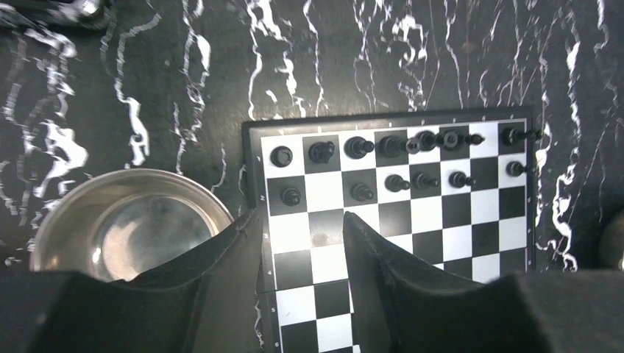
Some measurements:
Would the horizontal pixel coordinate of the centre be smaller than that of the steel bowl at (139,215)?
No
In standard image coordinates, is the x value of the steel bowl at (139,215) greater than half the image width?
No
